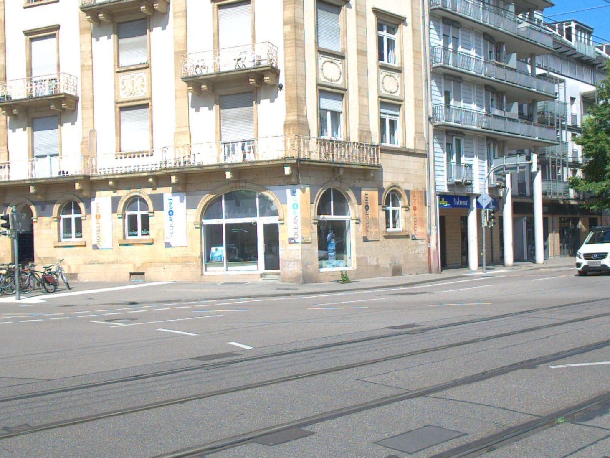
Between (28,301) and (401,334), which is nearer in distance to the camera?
(401,334)

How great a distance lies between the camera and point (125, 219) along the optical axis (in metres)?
30.2

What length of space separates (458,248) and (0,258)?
25.9 m

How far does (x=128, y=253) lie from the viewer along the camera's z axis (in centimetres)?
2993

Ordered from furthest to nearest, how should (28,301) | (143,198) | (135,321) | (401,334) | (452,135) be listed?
(452,135) > (143,198) > (28,301) > (135,321) > (401,334)

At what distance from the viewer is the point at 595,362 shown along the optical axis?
782 centimetres

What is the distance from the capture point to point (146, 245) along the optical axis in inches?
1165

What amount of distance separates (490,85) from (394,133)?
8.74 metres

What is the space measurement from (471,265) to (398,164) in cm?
842

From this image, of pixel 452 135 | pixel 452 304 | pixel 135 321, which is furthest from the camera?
pixel 452 135

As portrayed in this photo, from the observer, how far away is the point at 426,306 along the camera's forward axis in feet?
53.1

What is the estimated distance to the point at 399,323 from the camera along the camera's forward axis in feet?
40.7

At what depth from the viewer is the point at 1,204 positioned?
1281 inches

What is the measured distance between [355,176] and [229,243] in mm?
7768

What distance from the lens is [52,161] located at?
1195 inches

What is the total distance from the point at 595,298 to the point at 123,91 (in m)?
21.9

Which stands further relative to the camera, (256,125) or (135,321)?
(256,125)

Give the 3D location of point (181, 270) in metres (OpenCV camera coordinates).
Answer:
(-5.28, 1.67, 28.92)

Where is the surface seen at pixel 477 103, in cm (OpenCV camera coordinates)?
(942, -653, 3679)

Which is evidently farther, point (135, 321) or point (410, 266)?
point (410, 266)

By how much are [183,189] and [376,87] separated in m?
9.70

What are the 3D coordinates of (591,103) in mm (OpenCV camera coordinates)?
(24133, -10095, 56724)

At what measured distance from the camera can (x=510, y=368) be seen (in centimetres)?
770
